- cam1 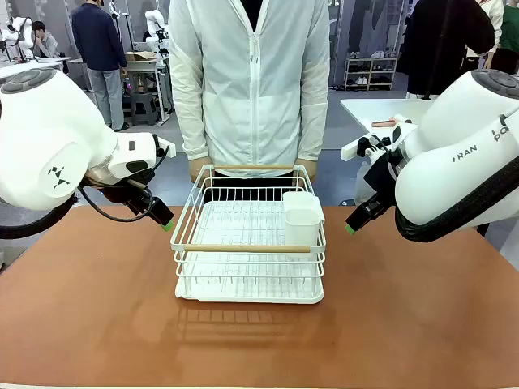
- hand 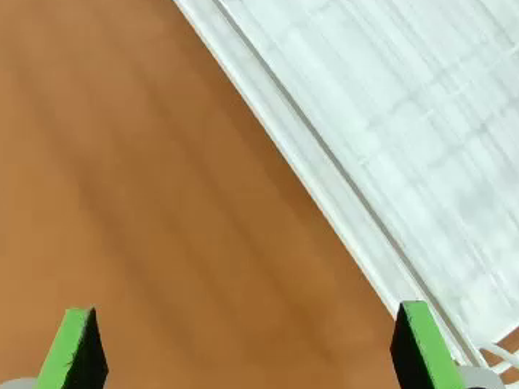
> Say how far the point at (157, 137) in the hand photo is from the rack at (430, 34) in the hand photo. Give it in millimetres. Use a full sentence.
A straight line from the point at (157, 137) in the hand photo to the rack at (430, 34) in the hand photo would be 172 mm long.
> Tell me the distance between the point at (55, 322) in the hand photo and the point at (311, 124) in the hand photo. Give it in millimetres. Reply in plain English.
Straight-line distance, the point at (55, 322) in the hand photo to the point at (311, 124) in the hand photo: 194 mm.
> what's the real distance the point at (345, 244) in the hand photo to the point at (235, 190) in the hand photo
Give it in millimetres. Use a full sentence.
A straight line from the point at (345, 244) in the hand photo to the point at (235, 190) in the hand photo would be 68 mm long.
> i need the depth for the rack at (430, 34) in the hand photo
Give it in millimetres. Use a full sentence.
By my estimate, the rack at (430, 34) in the hand photo is 289 mm from the camera.
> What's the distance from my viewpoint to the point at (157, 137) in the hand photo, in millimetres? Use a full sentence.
Relative to the camera, the point at (157, 137) in the hand photo sits at a depth of 302 mm.
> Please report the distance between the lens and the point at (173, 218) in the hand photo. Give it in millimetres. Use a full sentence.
The point at (173, 218) in the hand photo appears at a camera distance of 298 mm.
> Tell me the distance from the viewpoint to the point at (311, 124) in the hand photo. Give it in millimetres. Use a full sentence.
The point at (311, 124) in the hand photo appears at a camera distance of 288 mm.
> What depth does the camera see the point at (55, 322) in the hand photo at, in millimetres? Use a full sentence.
The point at (55, 322) in the hand photo has a depth from the camera of 300 mm.
